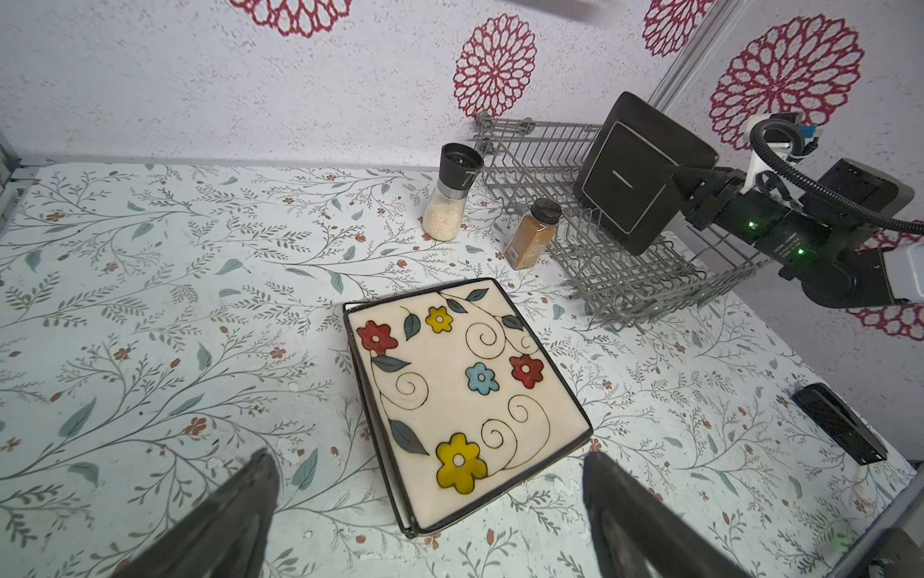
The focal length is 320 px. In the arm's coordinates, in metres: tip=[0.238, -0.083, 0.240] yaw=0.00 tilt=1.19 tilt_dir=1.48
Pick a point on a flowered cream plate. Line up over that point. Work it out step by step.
Flowered cream plate: pixel (473, 408)
Spot straight below the gripper: (367, 547)
Error right in the image ≈ 0.092 m
Error up in the image ≈ 0.106 m
Image right, in the arm's axes = (cos(yaw), sin(yaw)) = (cos(0.00), sin(0.00)) = (1.000, 0.000)
Image up, in the arm's axes = (-sin(yaw), cos(yaw)) = (0.000, 1.000)
Move = error right × image right + error up × image up = 0.092 × (1.000, 0.000) + 0.106 × (0.000, 1.000) = (0.092, 0.106) m
Target = tip + move = (0.238, -0.083) + (0.092, 0.106) = (0.330, 0.023) m
Distance to move = √(0.092² + 0.106²) = 0.140 m
Lined up before moving (within 0.02 m)? 0.140 ≥ 0.02, so no
